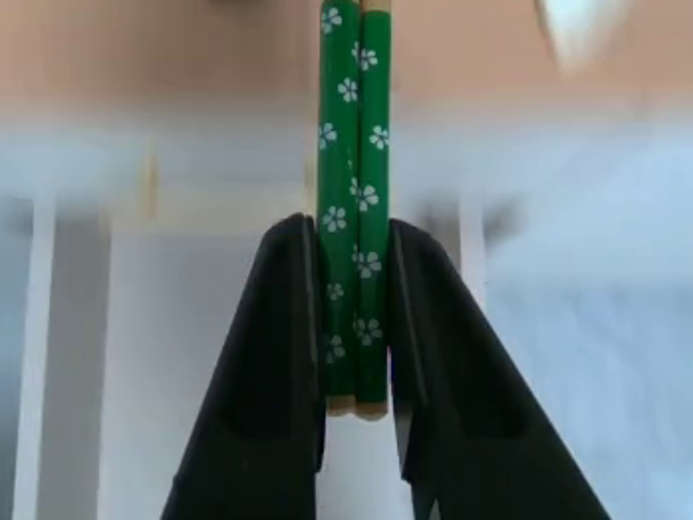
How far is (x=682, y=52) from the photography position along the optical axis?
259 millimetres

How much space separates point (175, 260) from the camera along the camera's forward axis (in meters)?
0.617

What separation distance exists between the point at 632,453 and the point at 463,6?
888 mm

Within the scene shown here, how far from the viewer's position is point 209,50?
0.827ft

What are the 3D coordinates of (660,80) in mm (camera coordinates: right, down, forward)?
(119, -69, 256)

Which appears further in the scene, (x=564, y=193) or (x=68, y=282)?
(x=68, y=282)

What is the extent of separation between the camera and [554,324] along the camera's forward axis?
3.228 ft

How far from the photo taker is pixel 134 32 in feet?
0.829

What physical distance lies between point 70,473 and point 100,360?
106mm

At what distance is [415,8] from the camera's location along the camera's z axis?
258 millimetres

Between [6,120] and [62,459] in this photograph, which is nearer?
[6,120]

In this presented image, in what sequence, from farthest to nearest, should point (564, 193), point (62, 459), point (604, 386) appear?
point (604, 386)
point (62, 459)
point (564, 193)

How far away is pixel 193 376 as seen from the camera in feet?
2.020

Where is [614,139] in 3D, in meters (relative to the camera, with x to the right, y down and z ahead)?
(0.109, -0.049, 0.273)

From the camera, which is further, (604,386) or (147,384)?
(604,386)

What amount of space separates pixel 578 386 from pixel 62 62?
0.895 meters

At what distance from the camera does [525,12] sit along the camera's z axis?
0.259m

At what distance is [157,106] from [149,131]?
0.035ft

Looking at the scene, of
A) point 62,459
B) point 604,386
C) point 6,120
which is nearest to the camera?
point 6,120

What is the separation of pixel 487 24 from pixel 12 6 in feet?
0.622

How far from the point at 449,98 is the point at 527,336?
0.784 m

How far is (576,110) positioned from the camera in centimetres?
25.1

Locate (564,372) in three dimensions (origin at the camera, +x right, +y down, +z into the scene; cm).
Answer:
(31.7, 16.4, 97.8)
